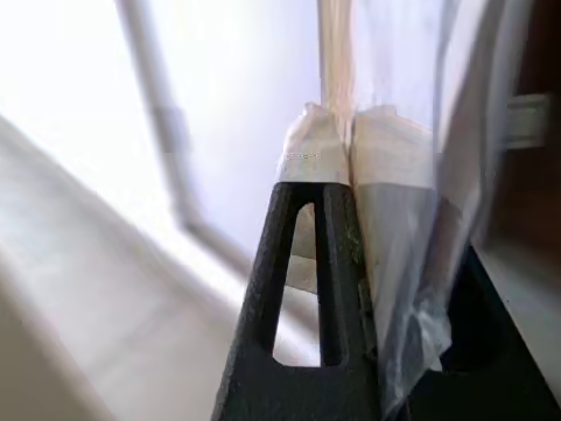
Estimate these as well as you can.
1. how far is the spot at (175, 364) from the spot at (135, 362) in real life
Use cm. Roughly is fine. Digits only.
8
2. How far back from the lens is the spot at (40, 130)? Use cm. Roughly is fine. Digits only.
163
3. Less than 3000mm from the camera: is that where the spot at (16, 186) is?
Yes
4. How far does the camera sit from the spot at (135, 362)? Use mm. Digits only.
1514
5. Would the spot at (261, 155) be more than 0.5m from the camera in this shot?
Yes
